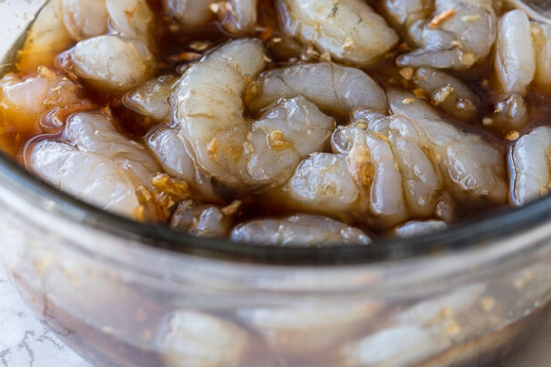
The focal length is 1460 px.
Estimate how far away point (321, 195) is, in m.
0.31
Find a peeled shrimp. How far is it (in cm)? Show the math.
Pixel: (237, 133)
Opposite edges: (182, 75), (294, 165)
Span in pixels = √((294 - 182)² + (165 - 75)²) = 144 px
True span ≈ 3.2 cm
Distance from the camera = focal length · true span / span in pixels = 1460 · 3.2 / 144 = 32.4 cm
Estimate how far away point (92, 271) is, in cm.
27.1
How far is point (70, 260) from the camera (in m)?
0.27
